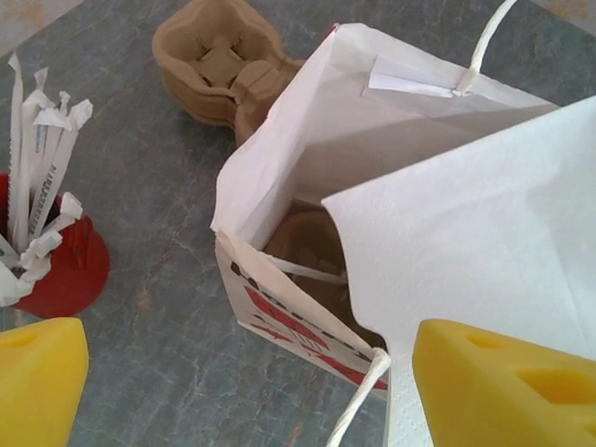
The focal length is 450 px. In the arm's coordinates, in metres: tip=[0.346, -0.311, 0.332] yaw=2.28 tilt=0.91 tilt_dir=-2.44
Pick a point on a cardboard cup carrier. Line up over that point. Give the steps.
Cardboard cup carrier: pixel (220, 62)
Where the gripper would land: (251, 382)
Offset right in the image ≈ -0.028 m
Offset up in the image ≈ 0.288 m
Image right, in the arm's axes = (cos(yaw), sin(yaw)) = (cos(2.28), sin(2.28)) = (-0.651, 0.759)
Image up, in the arm's axes = (-sin(yaw), cos(yaw)) = (-0.759, -0.651)
Move = offset right × image right + offset up × image up = -0.028 × (-0.651, 0.759) + 0.288 × (-0.759, -0.651) = (-0.200, -0.209) m
New position = tip + move = (0.346, -0.311) + (-0.200, -0.209) = (0.146, -0.520) m
Length of the move = √((-0.200)² + (-0.209)²) = 0.289 m
Lined up before the move (within 0.02 m)? 0.289 ≥ 0.02, so no
